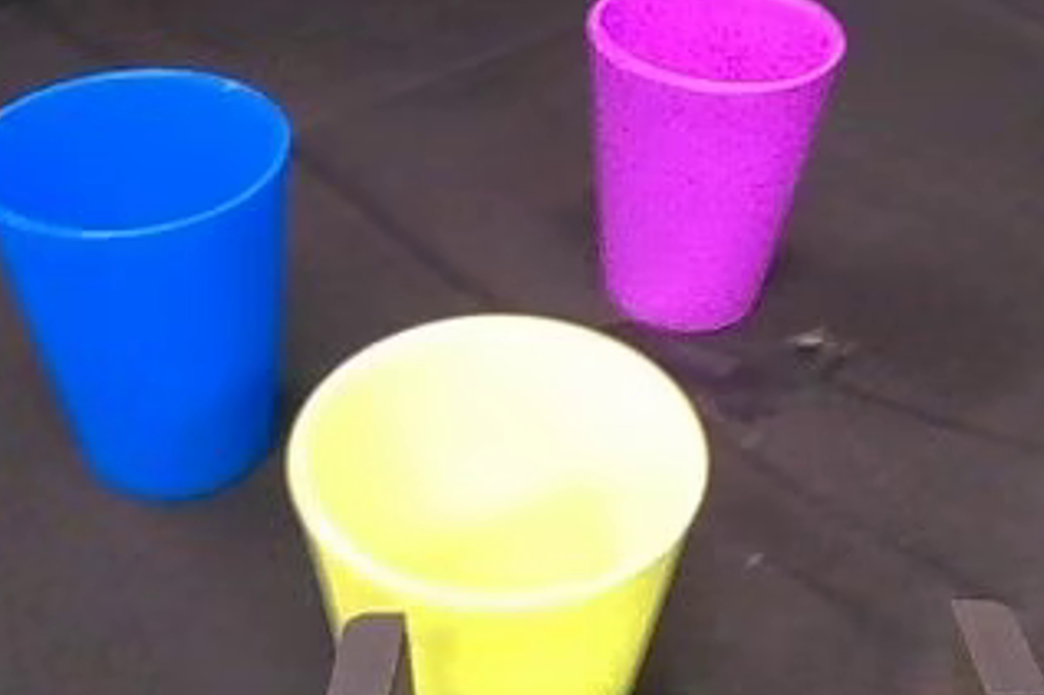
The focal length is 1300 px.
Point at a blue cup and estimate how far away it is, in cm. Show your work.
Location: (126, 189)
Opposite edges: (126, 70), (126, 492)
Apparent span = 492 - 70 = 422 px
Real span: about 9.4 cm
Depth = focal length * real span / apparent span = 1300 * 9.4 / 422 = 29.0 cm
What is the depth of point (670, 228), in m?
0.332
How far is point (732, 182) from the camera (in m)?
0.319
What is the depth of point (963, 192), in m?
0.427
